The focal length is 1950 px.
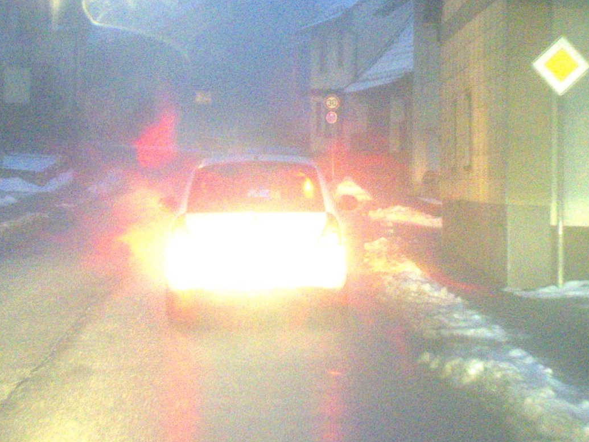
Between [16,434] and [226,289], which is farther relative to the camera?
[226,289]

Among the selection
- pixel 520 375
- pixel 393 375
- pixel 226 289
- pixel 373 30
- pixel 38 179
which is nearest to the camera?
pixel 520 375

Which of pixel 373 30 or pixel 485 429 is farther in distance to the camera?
pixel 373 30

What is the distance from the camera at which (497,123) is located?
21353 millimetres

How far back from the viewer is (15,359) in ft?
46.2

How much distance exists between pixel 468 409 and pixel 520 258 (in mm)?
7914

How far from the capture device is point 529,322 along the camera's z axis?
1596cm

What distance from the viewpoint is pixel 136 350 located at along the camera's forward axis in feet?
46.7

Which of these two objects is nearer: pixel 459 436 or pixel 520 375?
pixel 459 436

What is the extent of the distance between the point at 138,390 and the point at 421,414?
2.04 metres

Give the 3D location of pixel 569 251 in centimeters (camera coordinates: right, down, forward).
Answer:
(265, 29, 1872)

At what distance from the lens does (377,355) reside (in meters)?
13.9

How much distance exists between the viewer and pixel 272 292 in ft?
52.5

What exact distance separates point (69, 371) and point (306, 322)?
3326mm

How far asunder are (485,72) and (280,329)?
719 centimetres

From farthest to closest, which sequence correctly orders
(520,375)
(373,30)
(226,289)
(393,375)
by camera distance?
1. (373,30)
2. (226,289)
3. (393,375)
4. (520,375)

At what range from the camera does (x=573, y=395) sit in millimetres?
11479

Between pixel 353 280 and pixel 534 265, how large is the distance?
3462 mm

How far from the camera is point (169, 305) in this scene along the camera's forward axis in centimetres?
1605

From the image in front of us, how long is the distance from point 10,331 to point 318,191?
2.75 m

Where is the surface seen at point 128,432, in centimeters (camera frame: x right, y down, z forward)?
(-86, 108, 1013)

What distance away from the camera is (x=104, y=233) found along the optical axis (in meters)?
16.0

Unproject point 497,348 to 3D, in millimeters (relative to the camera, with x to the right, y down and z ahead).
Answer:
(1402, 876, 13483)
